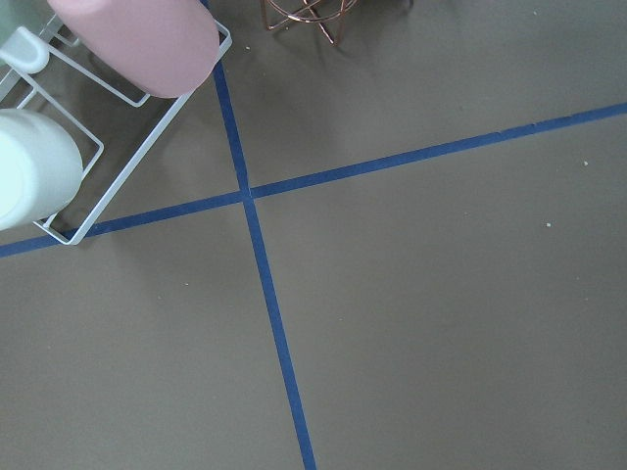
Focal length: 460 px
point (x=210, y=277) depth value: 15.5 inches
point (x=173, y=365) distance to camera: 15.3 inches
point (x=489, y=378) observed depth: 15.8 inches
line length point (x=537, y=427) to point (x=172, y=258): 13.8 inches
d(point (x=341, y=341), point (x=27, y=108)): 13.3 inches
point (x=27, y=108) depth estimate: 15.4 inches
